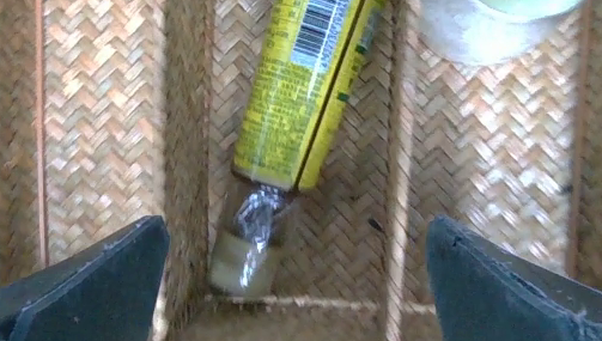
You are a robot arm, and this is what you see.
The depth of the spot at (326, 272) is 0.245 m.
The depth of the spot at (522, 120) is 0.231 m.
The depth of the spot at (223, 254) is 0.219 m.
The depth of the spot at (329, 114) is 0.204 m.
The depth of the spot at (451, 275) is 0.125 m.
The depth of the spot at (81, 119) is 0.251 m.
